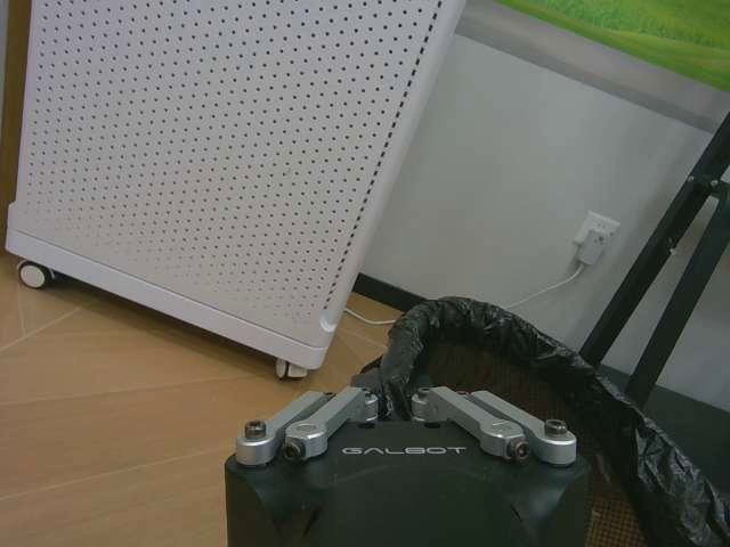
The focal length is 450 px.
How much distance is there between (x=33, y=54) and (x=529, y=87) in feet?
3.110

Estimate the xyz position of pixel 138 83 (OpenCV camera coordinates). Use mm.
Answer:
(-321, -277, 626)

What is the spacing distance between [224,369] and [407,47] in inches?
22.37

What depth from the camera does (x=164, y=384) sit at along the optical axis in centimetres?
67.6

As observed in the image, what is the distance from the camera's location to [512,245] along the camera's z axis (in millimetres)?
1158

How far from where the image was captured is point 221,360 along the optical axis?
0.777 metres

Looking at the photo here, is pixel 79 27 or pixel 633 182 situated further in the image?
pixel 633 182

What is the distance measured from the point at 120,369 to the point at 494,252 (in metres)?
0.885

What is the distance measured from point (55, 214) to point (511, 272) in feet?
3.275

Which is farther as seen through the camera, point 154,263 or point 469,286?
point 469,286

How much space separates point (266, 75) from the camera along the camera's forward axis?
602 mm

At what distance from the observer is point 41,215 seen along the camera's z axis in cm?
71.0

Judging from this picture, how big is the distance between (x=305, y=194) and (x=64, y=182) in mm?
381

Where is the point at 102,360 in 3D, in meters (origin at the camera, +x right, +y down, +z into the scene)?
(-0.399, 0.121, 0.672)

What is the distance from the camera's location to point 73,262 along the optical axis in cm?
72.7

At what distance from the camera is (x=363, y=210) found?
0.650 meters

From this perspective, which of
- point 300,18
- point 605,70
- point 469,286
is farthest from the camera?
point 469,286

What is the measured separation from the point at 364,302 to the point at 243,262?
0.549m

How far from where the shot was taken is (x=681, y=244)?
1105mm

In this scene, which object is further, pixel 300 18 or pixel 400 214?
pixel 400 214

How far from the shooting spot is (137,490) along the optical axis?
510 mm

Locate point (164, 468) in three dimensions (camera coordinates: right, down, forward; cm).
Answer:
(-24.8, 23.1, 54.8)

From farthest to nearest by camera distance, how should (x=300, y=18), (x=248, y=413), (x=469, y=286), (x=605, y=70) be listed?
(x=469, y=286)
(x=605, y=70)
(x=248, y=413)
(x=300, y=18)
